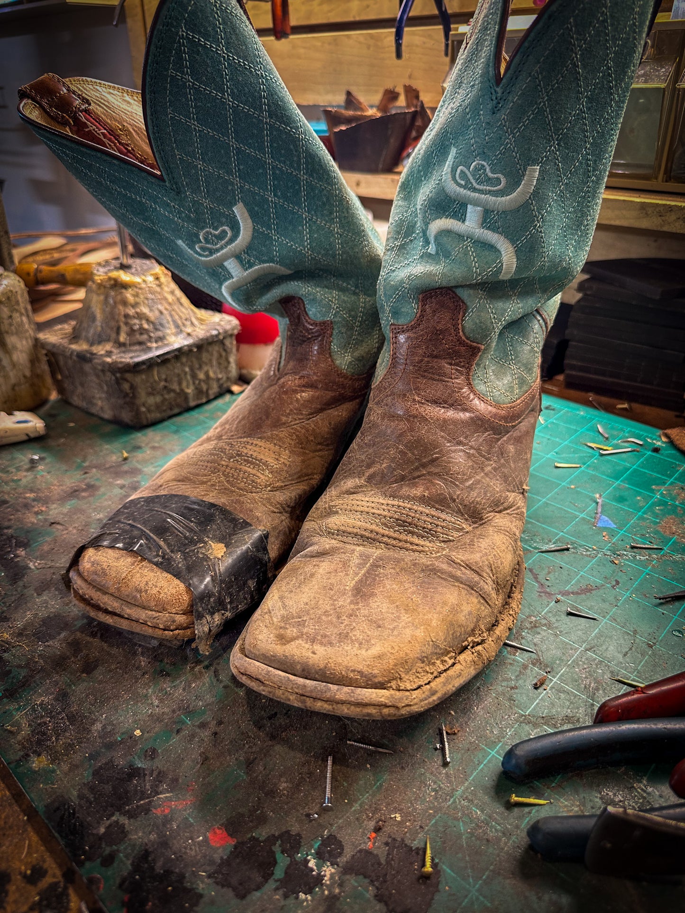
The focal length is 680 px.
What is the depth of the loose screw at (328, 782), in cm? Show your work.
Opposite edges: (328, 756), (327, 810)
Physical size ≈ 2.3 cm
Size in pixels = √((328 - 327)² + (810 - 756)²) = 54 px
Depth = focal length · physical size / size in pixels = 680 · 2.3 / 54 = 29.0 cm
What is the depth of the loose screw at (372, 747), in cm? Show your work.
Opposite edges: (346, 741), (393, 753)
Physical size ≈ 2.2 cm
Size in pixels = √((393 - 346)² + (753 - 741)²) = 49 px
Depth = focal length · physical size / size in pixels = 680 · 2.2 / 49 = 30.5 cm
